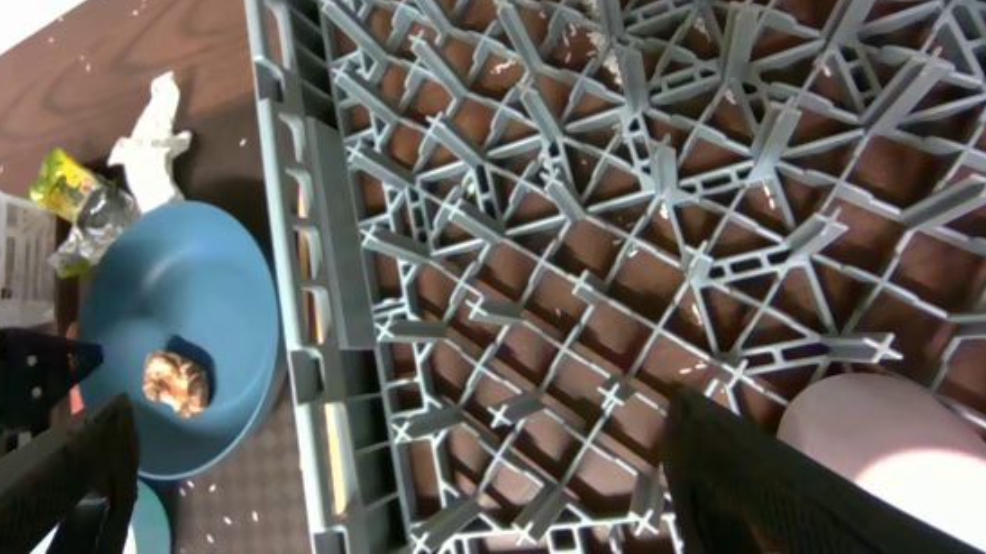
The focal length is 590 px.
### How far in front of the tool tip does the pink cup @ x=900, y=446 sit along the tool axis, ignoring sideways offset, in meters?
0.086 meters.

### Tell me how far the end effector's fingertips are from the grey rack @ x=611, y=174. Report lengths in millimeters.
301 millimeters.

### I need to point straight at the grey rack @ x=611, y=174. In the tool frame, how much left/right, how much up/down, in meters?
Right 0.124 meters, down 0.049 meters.

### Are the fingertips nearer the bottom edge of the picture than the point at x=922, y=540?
No.

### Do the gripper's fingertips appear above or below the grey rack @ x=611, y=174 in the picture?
Below.

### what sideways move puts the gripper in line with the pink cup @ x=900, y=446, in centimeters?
Right 17.6 centimeters.

